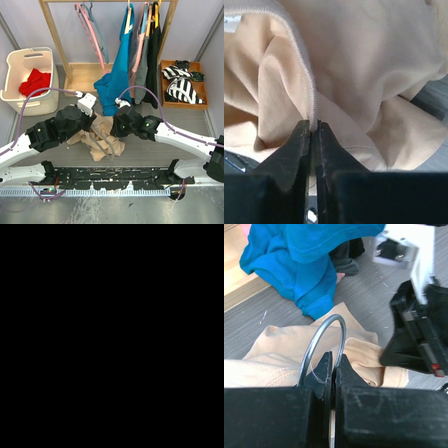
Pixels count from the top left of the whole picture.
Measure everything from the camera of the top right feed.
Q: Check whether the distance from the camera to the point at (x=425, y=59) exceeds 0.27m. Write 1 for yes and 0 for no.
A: 0
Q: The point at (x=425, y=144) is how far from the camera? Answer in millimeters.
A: Around 234mm.
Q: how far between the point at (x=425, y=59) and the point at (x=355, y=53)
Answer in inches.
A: Around 1.9in.
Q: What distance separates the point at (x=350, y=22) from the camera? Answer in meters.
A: Around 0.188m.
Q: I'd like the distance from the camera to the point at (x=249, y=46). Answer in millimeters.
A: Around 176mm.
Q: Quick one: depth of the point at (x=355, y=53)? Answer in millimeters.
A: Around 189mm.
